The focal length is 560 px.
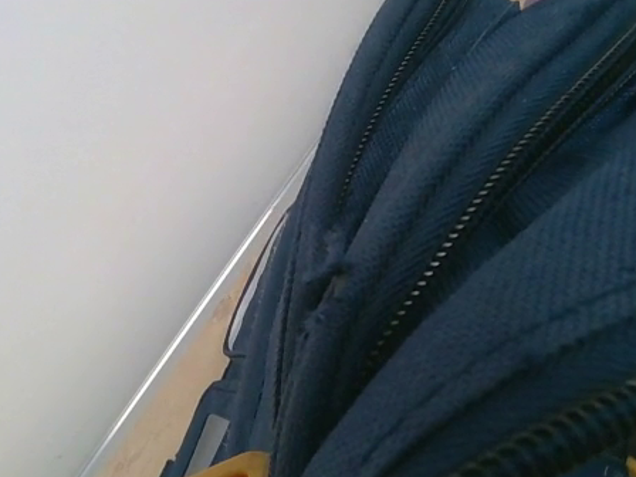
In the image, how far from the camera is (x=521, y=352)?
0.057 m

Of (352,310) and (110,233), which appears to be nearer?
(352,310)

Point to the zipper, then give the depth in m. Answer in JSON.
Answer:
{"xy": [469, 216], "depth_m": 0.075}

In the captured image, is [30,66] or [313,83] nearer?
[30,66]

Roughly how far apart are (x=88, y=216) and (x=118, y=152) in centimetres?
7.1

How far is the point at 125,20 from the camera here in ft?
1.718

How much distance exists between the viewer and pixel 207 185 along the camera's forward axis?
2.074ft

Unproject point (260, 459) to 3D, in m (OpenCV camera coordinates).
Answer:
(-0.009, 0.034, 0.083)

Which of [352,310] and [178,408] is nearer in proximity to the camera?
[352,310]

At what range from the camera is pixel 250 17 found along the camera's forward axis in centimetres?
61.2

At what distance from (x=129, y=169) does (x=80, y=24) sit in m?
0.142

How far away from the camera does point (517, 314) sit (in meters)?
0.060

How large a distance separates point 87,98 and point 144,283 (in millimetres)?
206

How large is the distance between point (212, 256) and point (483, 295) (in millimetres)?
617

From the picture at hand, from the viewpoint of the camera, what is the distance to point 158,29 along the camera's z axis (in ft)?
1.794

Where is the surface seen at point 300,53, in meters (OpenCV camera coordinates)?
(-0.022, -0.219, 0.668)

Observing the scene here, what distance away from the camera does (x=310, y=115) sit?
2.307 ft

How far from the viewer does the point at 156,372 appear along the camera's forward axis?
0.568m
